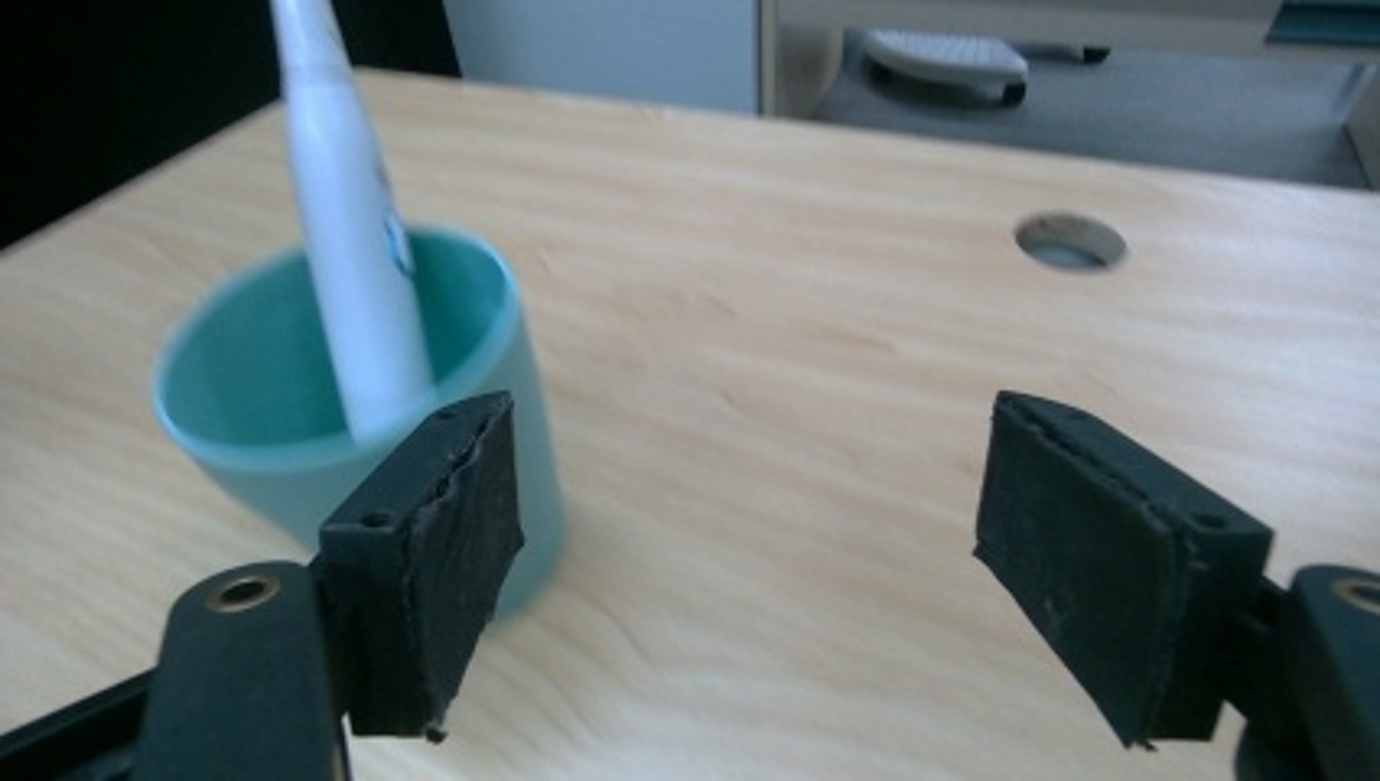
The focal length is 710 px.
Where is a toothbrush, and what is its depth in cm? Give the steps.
Position in the image: (349, 245)
Endpoints: (305, 223), (394, 205)
Size in the image = sqrt((394 - 305)^2 + (223 - 205)^2) = 91 px
True size ≈ 2.1 cm
Distance = focal length * true size / size in the image = 710 * 2.1 / 91 = 16.4 cm
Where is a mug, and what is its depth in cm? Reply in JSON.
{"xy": [307, 405], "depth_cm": 21.1}
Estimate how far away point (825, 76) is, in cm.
178.9
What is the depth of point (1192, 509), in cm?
6.6
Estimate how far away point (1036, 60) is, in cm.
186.3
